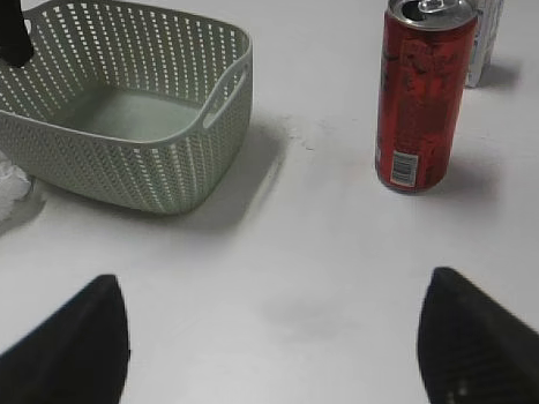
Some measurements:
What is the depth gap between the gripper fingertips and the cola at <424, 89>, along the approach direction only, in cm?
24.9 cm.
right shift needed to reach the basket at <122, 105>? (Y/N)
N.
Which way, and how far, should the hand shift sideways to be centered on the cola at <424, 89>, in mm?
Right: 98 mm.
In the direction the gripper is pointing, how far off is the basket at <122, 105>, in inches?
16.3 in.
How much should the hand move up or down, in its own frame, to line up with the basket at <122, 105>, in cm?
Down: 6.4 cm.
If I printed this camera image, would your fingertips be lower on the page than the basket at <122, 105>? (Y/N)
Y.
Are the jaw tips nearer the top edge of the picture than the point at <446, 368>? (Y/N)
Y.
